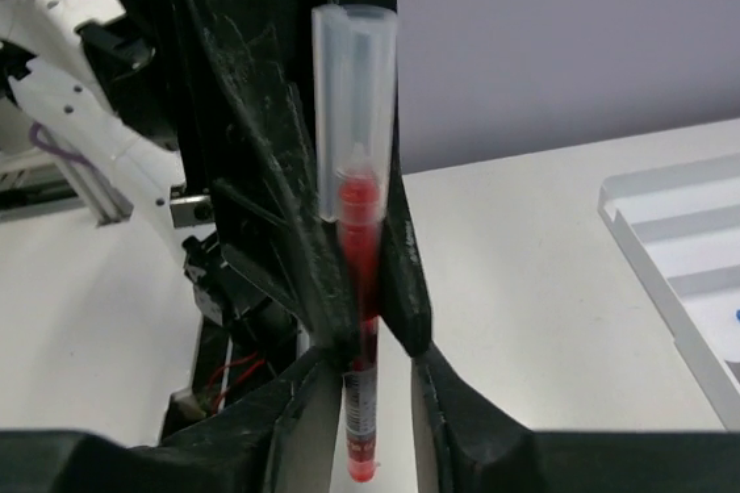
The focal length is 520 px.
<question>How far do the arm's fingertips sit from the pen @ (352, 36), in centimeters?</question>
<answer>8.7</answer>
